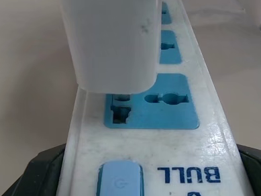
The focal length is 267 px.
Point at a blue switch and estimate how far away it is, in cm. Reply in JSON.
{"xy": [119, 191], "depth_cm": 7.2}
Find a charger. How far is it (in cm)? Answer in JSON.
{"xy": [111, 31], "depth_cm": 6.5}
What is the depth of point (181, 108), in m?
0.10
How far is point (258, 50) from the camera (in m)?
0.19
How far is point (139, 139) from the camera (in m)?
0.09
